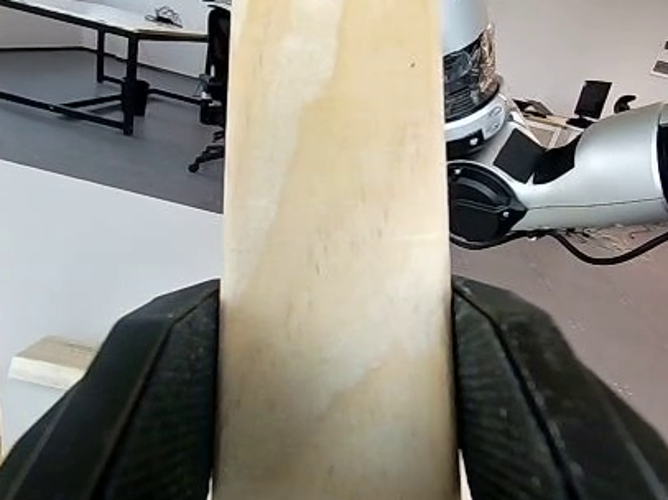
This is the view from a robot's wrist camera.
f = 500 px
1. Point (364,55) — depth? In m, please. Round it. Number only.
0.09
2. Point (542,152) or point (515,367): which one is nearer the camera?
point (515,367)
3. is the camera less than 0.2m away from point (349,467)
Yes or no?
yes
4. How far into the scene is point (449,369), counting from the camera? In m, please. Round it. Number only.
0.08
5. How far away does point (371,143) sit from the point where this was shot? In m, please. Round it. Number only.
0.09
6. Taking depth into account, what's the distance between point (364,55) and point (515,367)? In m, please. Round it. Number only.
0.06
